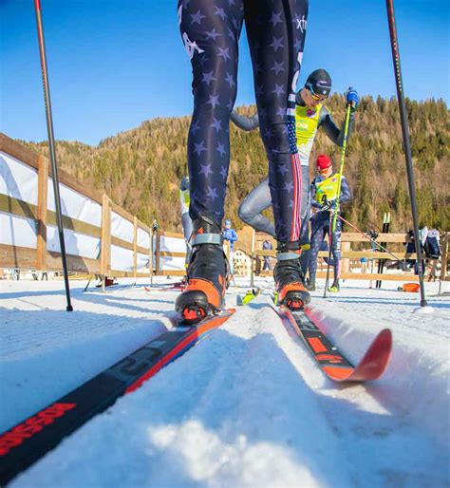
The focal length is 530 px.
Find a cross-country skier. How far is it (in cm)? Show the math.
Pixel: (305, 141)
Edge pixels: (265, 231), (328, 73)
Span in pixels = √((328 − 265)² + (231 − 73)²) = 170 px
Real span ≈ 137.3 cm
Depth = focal length × real span ÷ span in pixels = 530 × 137.3 ÷ 170 = 428.1 cm
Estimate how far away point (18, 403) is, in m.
1.706
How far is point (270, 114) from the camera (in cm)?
262.5
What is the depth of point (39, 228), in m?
3.990
